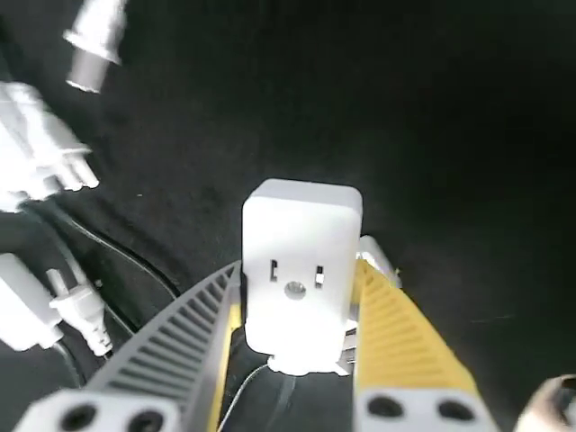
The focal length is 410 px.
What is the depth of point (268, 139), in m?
0.180
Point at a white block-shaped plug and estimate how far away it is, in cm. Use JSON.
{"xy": [301, 227], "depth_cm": 11.4}
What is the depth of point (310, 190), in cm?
11.9
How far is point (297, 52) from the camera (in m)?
0.167
